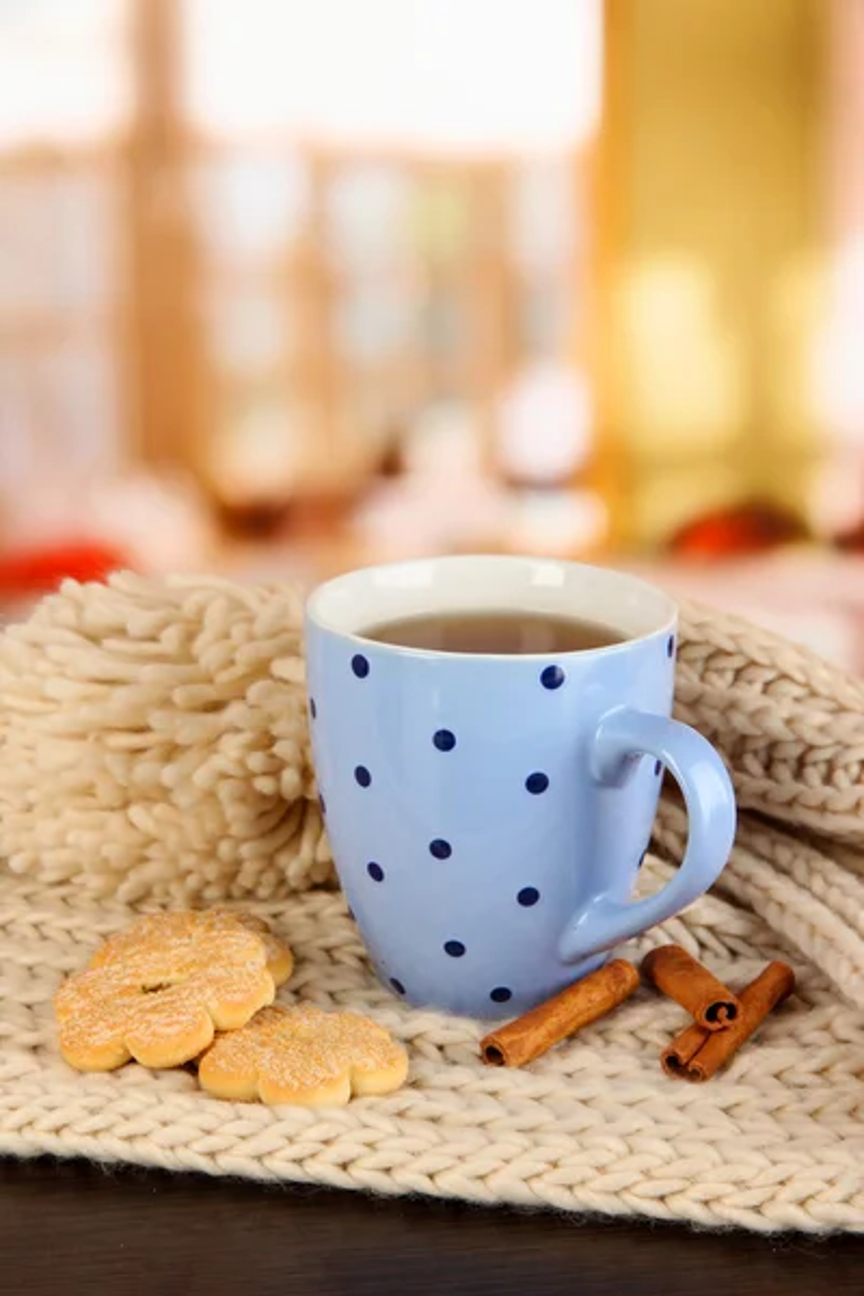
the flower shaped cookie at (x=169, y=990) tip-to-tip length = 5.6 centimeters
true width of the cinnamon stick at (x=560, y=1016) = 0.9 centimeters
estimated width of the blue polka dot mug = 9.2 centimeters
